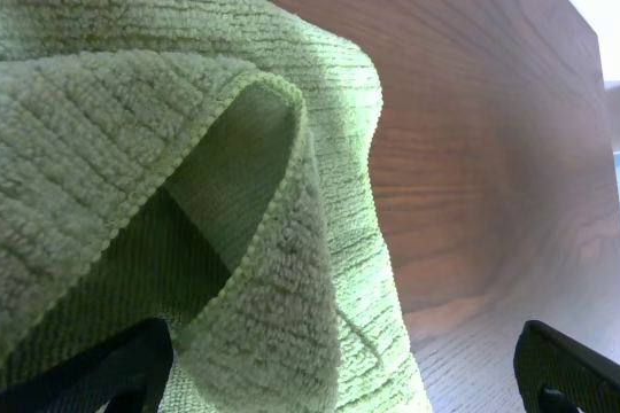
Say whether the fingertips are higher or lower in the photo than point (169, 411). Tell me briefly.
In the photo, the fingertips appear higher than point (169, 411).
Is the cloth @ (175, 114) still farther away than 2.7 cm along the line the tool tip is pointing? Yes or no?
No
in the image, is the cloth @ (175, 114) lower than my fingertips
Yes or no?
No.
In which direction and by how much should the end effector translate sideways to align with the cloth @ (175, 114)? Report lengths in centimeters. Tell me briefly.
To line the gripper up with the cloth @ (175, 114), it needs to move 3.7 cm left.
